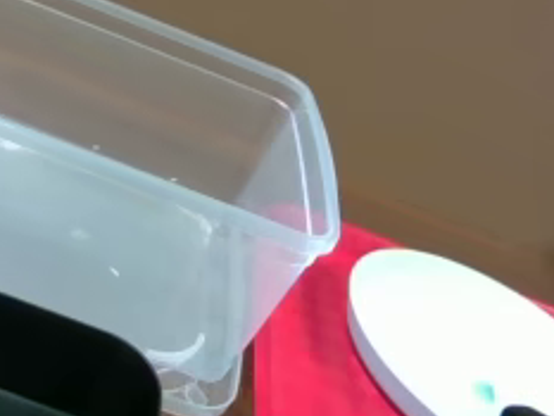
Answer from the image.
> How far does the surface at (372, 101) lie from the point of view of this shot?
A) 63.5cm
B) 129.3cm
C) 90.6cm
A) 63.5cm
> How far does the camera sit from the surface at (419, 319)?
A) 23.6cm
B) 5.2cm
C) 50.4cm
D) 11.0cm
C) 50.4cm
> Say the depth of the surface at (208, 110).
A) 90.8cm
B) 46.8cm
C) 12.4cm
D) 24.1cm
B) 46.8cm
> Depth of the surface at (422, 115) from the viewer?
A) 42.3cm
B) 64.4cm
B) 64.4cm
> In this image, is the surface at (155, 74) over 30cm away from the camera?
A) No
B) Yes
B) Yes
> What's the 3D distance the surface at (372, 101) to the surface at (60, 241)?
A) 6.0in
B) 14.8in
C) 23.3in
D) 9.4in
B) 14.8in
